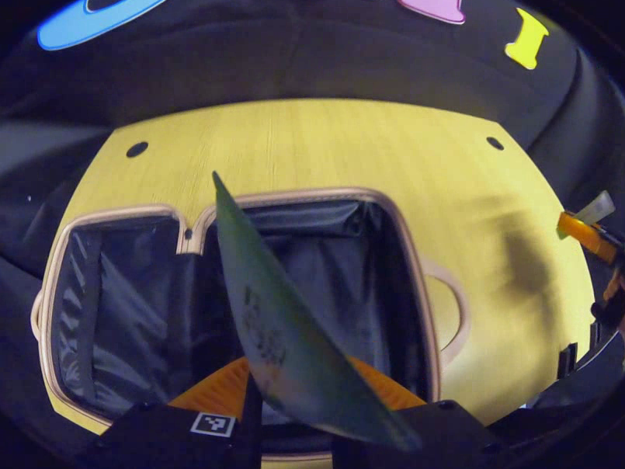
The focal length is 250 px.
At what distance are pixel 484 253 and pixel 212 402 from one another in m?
0.41

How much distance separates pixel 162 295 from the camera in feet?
0.81

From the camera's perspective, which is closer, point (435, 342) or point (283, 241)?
point (435, 342)

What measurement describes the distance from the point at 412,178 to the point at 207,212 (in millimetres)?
328

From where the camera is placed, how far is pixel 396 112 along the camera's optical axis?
1.607ft

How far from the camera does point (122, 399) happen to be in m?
0.17

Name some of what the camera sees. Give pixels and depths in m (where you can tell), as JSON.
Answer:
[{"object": "soft green tube", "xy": [275, 323]}, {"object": "open suitcase", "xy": [298, 220], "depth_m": 0.296}]

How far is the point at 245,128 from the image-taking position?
1.424 ft

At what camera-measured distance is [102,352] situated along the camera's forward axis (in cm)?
20.3

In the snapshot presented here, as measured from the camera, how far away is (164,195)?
35.2cm

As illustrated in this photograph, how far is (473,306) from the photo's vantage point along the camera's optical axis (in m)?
0.28

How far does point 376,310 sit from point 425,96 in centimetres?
56.2

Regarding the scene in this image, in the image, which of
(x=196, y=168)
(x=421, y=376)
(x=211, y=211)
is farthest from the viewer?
(x=196, y=168)

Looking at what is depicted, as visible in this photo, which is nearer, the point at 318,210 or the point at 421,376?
the point at 421,376

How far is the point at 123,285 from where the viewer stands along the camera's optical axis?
251mm

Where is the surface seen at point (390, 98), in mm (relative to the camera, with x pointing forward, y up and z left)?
(488, 367, -189)

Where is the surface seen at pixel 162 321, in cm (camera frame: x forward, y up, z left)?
(23.3, -11.4, 17.2)

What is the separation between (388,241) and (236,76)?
17.54 inches
